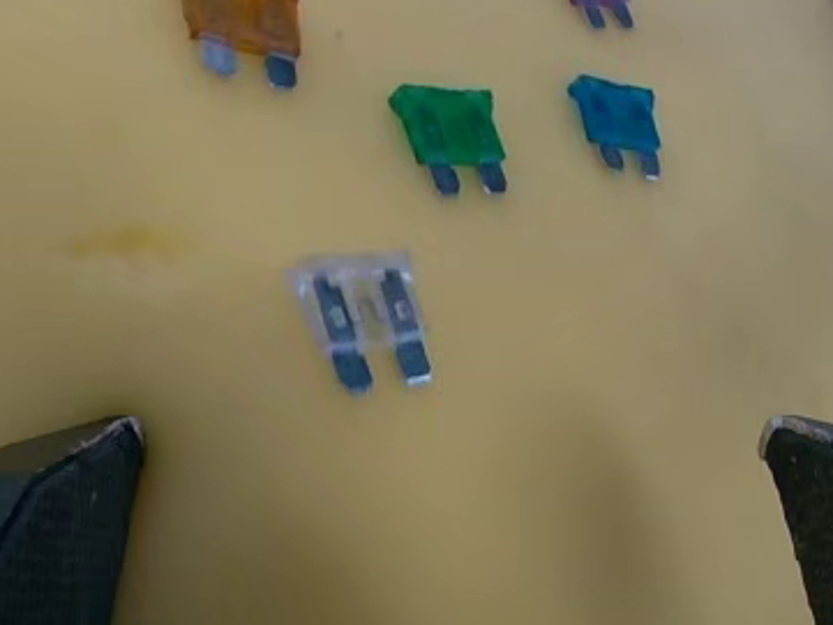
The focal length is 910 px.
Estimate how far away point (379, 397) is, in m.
0.12
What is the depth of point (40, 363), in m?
0.10
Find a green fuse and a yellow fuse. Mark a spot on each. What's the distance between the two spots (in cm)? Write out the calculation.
Green fuse: pixel (448, 123), depth ≈ 14.6 cm
Yellow fuse: pixel (238, 10), depth ≈ 13.4 cm
Offset across the image ≈ 3.5 cm
Depth offset = 14.6 − 13.4 = 1.2 cm
Straight-line distance = √(offset across the image² + depth offset²) = √(3.5² + 1.2²) = 3.7 cm
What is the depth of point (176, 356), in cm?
10.6
